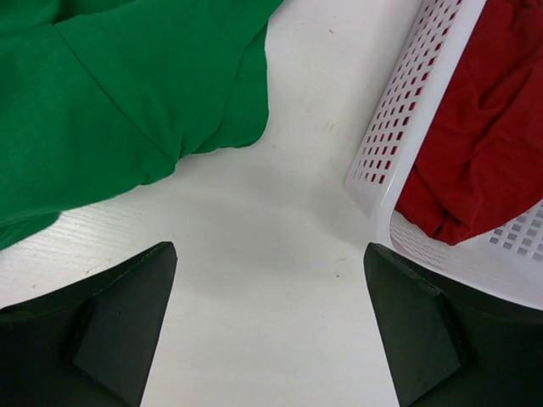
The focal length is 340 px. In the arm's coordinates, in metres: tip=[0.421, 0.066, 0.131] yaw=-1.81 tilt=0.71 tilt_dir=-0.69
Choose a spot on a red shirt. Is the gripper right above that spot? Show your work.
Red shirt: at (484, 144)
Going straight down, the gripper lands at: (214, 194)
Offset right in the picture ≈ 0.234 m
Offset up in the picture ≈ 0.035 m
Picture right, in the arm's axes = (cos(yaw), sin(yaw)) = (cos(-1.81), sin(-1.81)) = (-0.237, -0.972)
Picture up, in the arm's axes = (-sin(yaw), cos(yaw)) = (0.972, -0.237)
Move = offset right × picture right + offset up × picture up = 0.234 × (-0.237, -0.972) + 0.035 × (0.972, -0.237) = (-0.021, -0.236) m
New position = tip + move = (0.421, 0.066) + (-0.021, -0.236) = (0.400, -0.170) m
Distance to move = √((-0.021)² + (-0.236)²) = 0.237 m
Lined up (within 0.02 m)? 0.237 ≥ 0.02, so no
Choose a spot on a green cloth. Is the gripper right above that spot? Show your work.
Green cloth: at (128, 102)
Going straight down, the gripper lands at: (214, 194)
Offset right in the picture ≈ -0.054 m
Offset up in the picture ≈ 0.066 m
Picture right, in the arm's axes = (cos(yaw), sin(yaw)) = (cos(-1.81), sin(-1.81)) = (-0.237, -0.972)
Picture up, in the arm's axes = (-sin(yaw), cos(yaw)) = (0.972, -0.237)
Move = offset right × picture right + offset up × picture up = -0.054 × (-0.237, -0.972) + 0.066 × (0.972, -0.237) = (0.077, 0.037) m
New position = tip + move = (0.421, 0.066) + (0.077, 0.037) = (0.498, 0.103) m
Distance to move = √(0.077² + 0.037²) = 0.085 m
Lined up (within 0.02 m)? 0.085 ≥ 0.02, so no
